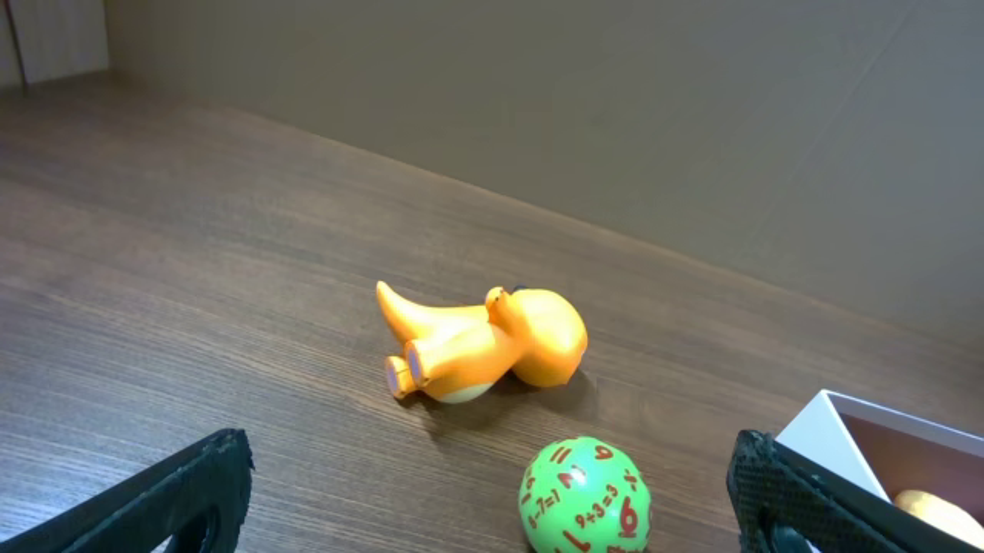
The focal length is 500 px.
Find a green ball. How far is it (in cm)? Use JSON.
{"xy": [581, 489], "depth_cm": 22.8}
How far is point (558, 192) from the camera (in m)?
0.622
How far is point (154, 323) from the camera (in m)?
0.313
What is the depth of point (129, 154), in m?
0.471
